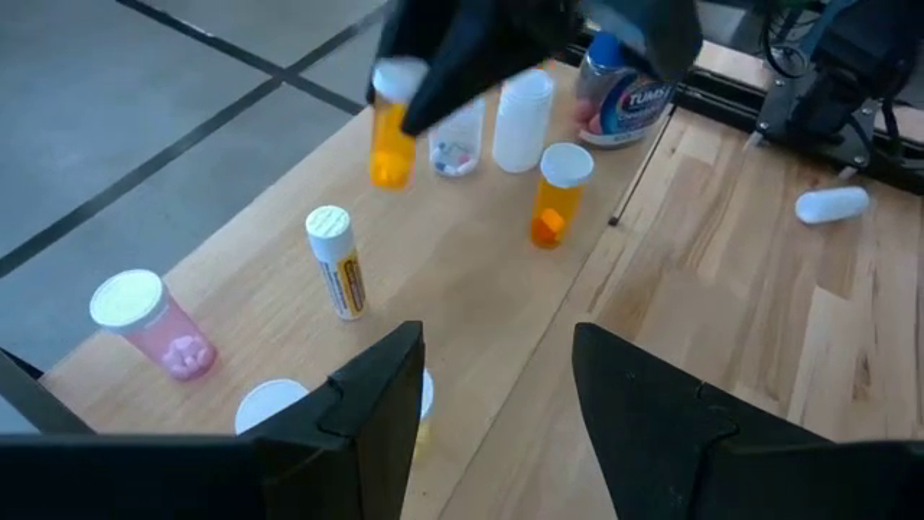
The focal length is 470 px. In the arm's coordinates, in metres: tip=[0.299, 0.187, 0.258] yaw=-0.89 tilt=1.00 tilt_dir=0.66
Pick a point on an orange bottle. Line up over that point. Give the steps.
Orange bottle: pixel (390, 145)
Spot straight below the gripper: below the image
Gap right in the image ≈ -0.046 m
Gap up in the image ≈ 0.134 m
Image right, in the arm's axes = (cos(yaw), sin(yaw)) = (cos(-0.89), sin(-0.89)) = (0.629, -0.777)
Image up, in the arm's axes = (-sin(yaw), cos(yaw)) = (0.777, 0.629)
Move = gap right × image right + gap up × image up = -0.046 × (0.629, -0.777) + 0.134 × (0.777, 0.629) = (0.075, 0.120) m
Target = tip + move = (0.299, 0.187) + (0.075, 0.120) = (0.374, 0.307) m
Distance to move = √(0.075² + 0.120²) = 0.142 m
Lined up already (within 0.02 m)? 0.142 ≥ 0.02, so no
